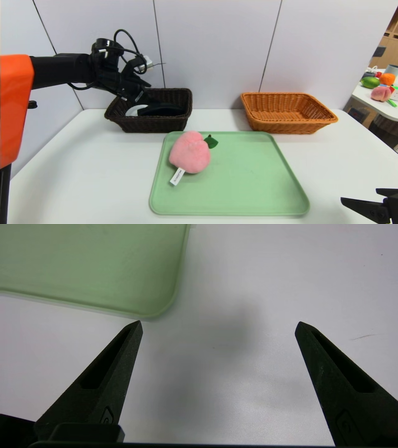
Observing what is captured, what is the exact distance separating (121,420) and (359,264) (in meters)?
0.309

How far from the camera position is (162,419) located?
8.76 inches

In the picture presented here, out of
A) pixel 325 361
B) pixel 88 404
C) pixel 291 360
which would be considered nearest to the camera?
pixel 88 404

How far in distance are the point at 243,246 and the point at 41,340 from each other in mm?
260

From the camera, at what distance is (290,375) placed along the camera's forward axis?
0.694 ft

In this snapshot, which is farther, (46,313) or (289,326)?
(46,313)

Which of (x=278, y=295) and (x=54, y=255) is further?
(x=54, y=255)

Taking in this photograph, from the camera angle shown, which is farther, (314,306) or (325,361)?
(314,306)

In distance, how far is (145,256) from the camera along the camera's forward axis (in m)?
0.230

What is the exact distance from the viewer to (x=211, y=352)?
0.722ft

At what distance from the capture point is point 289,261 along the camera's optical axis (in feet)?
0.710

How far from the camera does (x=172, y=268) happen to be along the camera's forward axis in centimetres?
22.7

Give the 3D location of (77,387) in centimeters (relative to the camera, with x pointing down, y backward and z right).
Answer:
(1.8, -7.2, -4.4)

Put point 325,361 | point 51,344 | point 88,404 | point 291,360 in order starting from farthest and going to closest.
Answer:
point 51,344, point 291,360, point 325,361, point 88,404

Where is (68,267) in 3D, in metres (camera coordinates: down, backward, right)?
(-0.083, -0.238, -0.157)

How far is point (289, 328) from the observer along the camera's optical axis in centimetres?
21.4

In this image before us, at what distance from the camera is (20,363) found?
24.0 cm

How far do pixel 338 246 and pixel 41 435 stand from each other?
0.277m

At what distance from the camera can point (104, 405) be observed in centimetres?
7.1

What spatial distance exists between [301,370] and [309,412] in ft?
0.144

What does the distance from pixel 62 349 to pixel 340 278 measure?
32.1cm

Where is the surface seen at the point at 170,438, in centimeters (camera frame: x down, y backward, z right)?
(11.1, -22.1, -3.4)

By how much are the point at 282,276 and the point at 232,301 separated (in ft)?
0.197
